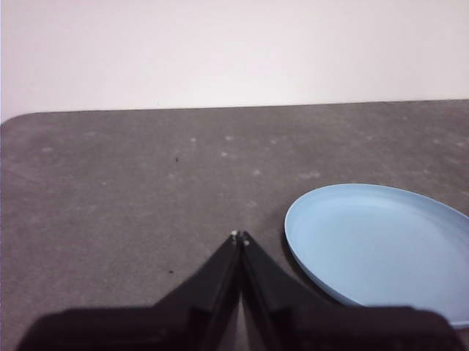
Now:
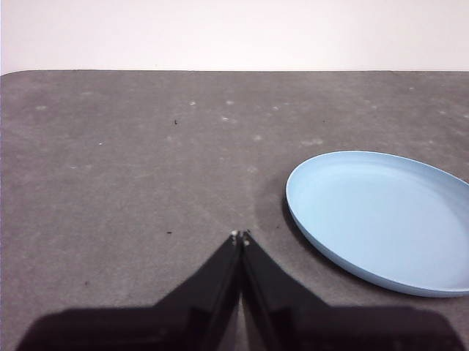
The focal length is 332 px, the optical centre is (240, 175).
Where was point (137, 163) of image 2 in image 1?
[139, 202]
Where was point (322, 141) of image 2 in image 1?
[319, 174]
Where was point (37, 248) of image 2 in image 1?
[43, 291]
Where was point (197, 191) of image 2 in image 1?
[198, 229]
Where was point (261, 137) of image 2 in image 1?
[260, 172]
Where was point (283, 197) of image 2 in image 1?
[282, 231]
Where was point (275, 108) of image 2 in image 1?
[273, 142]
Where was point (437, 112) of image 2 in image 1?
[430, 141]
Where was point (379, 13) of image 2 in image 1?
[369, 48]
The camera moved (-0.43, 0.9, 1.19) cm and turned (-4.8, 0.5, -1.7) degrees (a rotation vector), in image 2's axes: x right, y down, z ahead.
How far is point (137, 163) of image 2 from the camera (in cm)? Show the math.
In image 1: (139, 202)
Lens distortion: small
With the camera's turn undone = (139, 202) rotated by (4.8, -0.5, 1.7) degrees = (136, 171)
Disparity in y = 171 - 163 = 8 px, too small to triangulate
Depth: about 40.0 cm
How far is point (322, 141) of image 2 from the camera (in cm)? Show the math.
In image 1: (319, 174)
Lens distortion: small
With the camera's turn undone = (319, 174) rotated by (4.8, -0.5, 1.7) degrees = (317, 148)
Disparity in y = 148 - 141 = 7 px, too small to triangulate
Depth: about 47.5 cm
